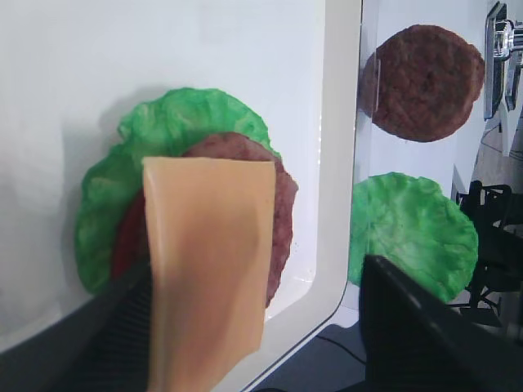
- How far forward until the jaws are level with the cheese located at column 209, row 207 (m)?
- 0.015 meters.
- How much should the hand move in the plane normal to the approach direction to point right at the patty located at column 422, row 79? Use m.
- Right 0.122 meters and up 0.029 meters.
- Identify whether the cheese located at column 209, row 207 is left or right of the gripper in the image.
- Left.
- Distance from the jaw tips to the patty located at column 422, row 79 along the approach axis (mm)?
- 207 millimeters.
